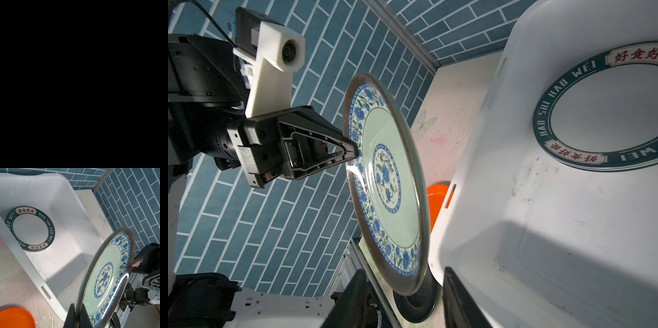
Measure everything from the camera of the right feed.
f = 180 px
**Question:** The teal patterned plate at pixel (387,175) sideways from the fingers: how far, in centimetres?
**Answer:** Left 1.0 centimetres

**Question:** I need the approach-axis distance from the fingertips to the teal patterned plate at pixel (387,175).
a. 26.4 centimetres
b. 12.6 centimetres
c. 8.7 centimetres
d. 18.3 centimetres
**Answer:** c

